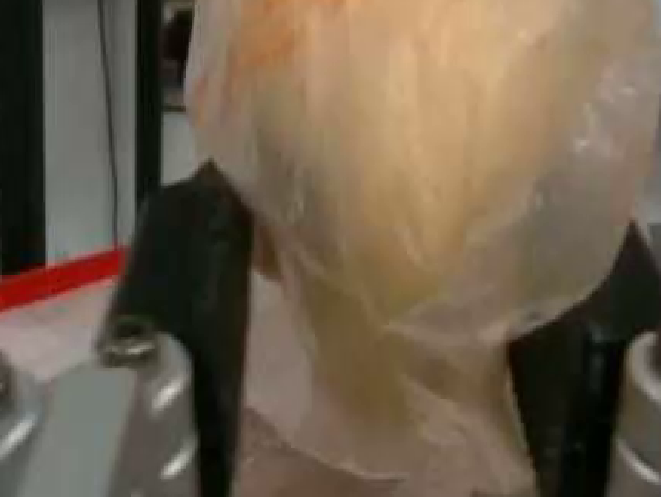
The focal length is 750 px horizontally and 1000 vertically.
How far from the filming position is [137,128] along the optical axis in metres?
1.358

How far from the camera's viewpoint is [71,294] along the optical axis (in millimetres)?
237

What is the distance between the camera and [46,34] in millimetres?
1022

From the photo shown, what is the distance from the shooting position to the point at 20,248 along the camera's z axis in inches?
33.97

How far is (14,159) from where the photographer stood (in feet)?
2.753

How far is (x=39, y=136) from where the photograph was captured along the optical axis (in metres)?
0.860
